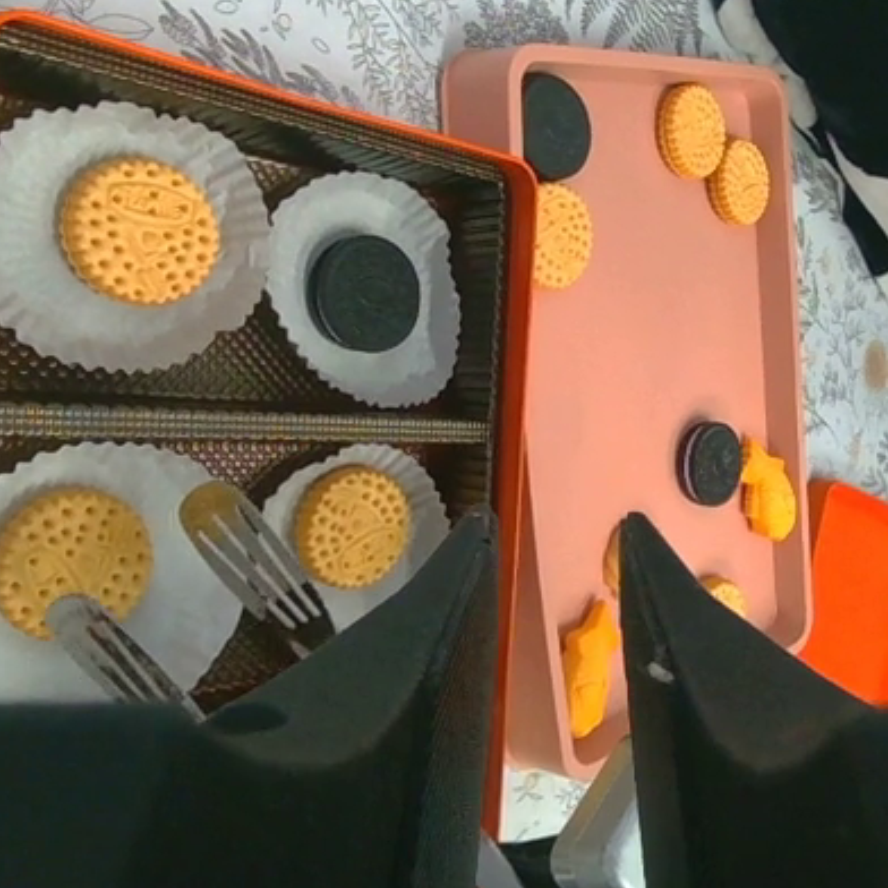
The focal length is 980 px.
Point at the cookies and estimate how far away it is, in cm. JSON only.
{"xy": [137, 229], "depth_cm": 31.1}
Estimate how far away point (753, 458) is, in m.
0.566
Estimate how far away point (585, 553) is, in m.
0.477
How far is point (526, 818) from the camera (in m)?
0.478
